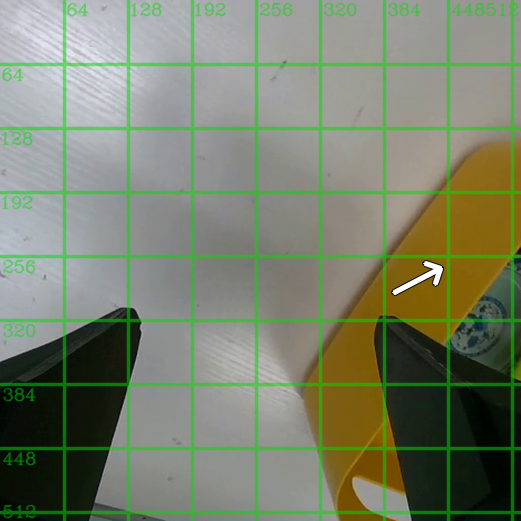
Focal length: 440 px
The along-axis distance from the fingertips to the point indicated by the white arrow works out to 100 millimeters.
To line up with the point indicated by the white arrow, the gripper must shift right.
